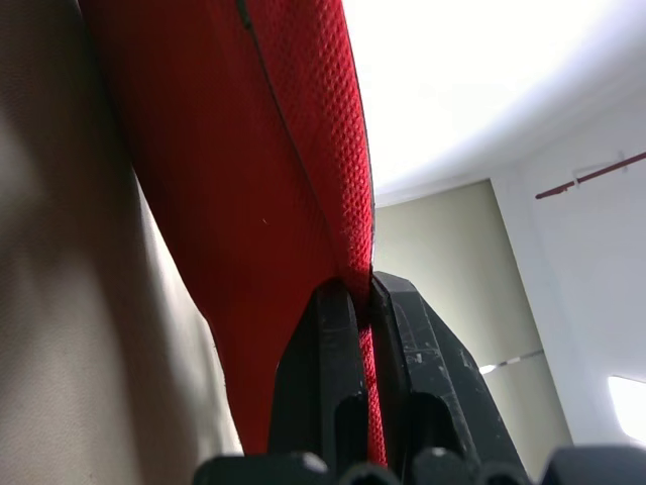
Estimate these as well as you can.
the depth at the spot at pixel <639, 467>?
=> Roughly 0.051 metres.
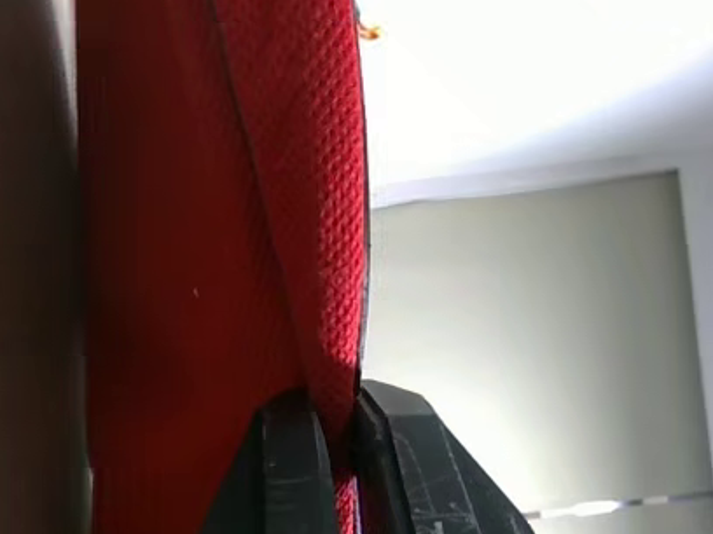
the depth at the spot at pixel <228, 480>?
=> Roughly 0.073 metres.
